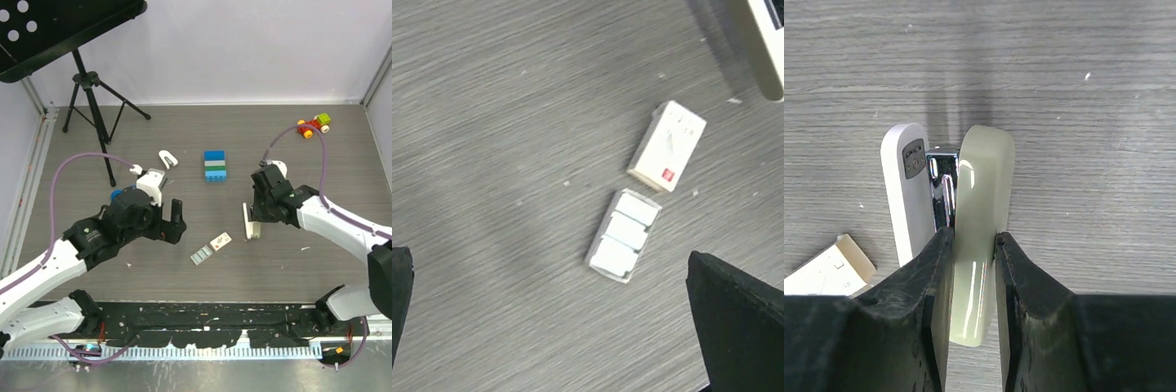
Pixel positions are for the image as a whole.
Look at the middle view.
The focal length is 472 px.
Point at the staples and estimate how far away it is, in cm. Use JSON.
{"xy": [623, 235], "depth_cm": 30.7}
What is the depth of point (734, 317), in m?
0.11
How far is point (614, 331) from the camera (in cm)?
31.8
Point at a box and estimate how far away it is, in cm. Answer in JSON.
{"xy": [667, 146], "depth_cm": 31.4}
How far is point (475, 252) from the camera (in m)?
0.30
